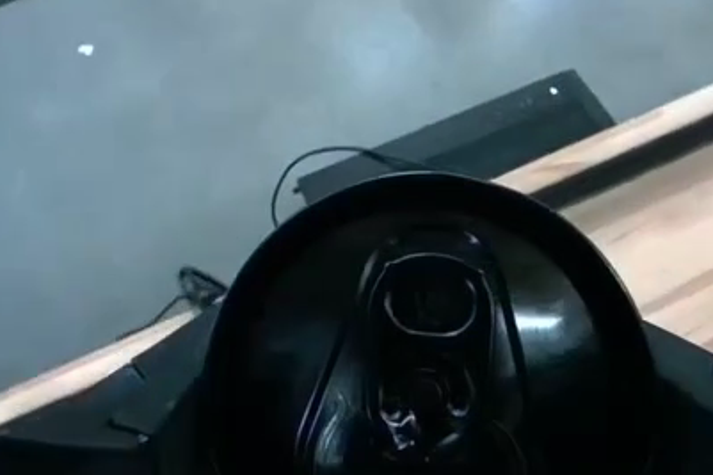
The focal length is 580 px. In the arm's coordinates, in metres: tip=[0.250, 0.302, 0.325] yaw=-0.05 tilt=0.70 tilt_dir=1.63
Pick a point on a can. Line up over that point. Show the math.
Can: at (431, 363)
Where the gripper would land: (407, 318)
Error right in the image ≈ 0.003 m
Error up in the image ≈ -0.012 m
Image right, in the arm's axes = (cos(yaw), sin(yaw)) = (cos(-0.05), sin(-0.05)) = (0.999, -0.050)
Image up, in the arm's axes = (-sin(yaw), cos(yaw)) = (0.050, 0.999)
Move = error right × image right + error up × image up = 0.003 × (0.999, -0.050) + (-0.012) × (0.050, 0.999) = (0.002, -0.012) m
Goal = tip + move = (0.250, 0.302) + (0.002, -0.012) = (0.252, 0.290) m
Distance to move = √(0.002² + (-0.012)²) = 0.012 m
Lined up to begin with (within 0.02 m)? 0.012 < 0.02, so yes
